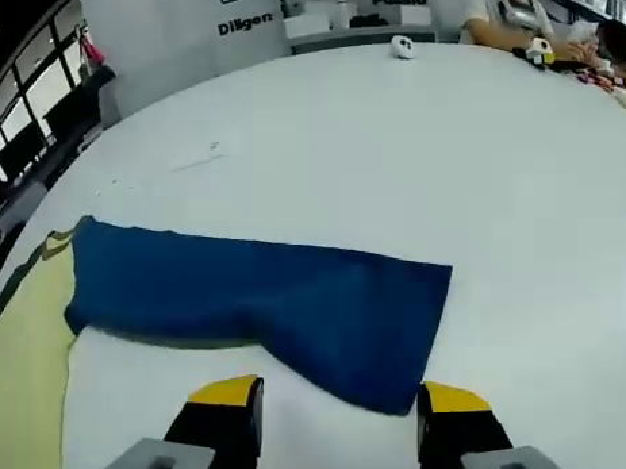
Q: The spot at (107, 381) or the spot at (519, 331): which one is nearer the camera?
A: spot at (519, 331)
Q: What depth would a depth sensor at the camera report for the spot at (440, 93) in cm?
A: 35.5
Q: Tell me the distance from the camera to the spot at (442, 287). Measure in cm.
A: 14.9
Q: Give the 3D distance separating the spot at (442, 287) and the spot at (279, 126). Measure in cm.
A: 29.4
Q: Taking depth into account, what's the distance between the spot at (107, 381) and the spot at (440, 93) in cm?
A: 50.7
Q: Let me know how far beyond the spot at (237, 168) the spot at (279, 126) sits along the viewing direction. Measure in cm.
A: 5.7
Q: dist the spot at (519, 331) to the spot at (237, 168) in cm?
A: 29.3
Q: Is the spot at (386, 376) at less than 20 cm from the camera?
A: yes
